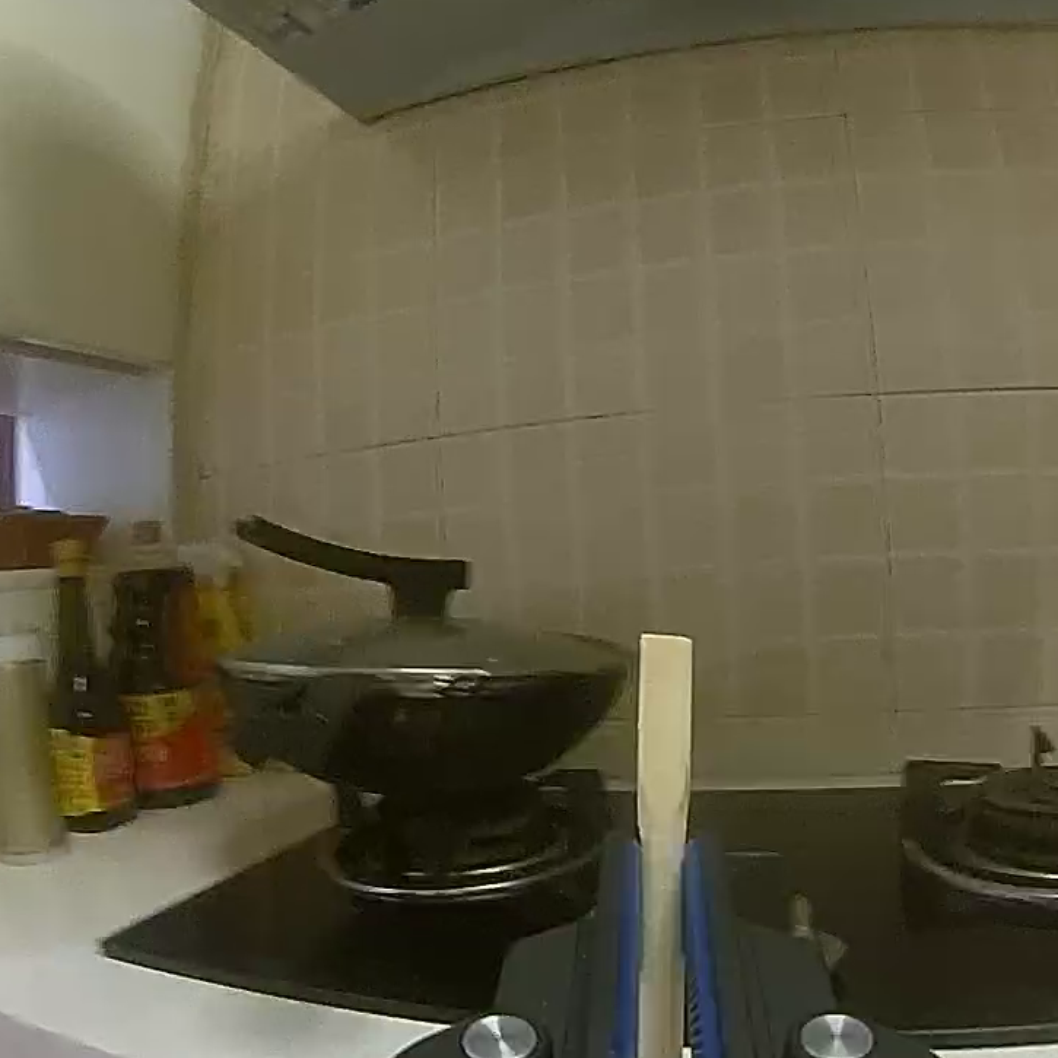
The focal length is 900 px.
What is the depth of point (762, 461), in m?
0.835
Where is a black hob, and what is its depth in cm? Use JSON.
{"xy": [939, 960], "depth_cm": 41.5}
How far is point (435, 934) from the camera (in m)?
0.489
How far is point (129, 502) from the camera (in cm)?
96.9
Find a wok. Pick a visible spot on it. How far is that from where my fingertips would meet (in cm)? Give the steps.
Where the fingertips would meet: pixel (671, 896), depth ~ 12.9 cm
Wok: pixel (419, 696), depth ~ 48.0 cm
Ahead = object depth - fingertip depth = 48.0 - 12.9 = 35.1 cm
Right of the fingertips ~ -13.5 cm
Down from the fingertips ~ -1.0 cm
Distance = sqrt(ahead**2 + right**2 + down**2) = sqrt(35.1**2 + (-13.5)**2 + (-1.0)**2) = 37.6 cm
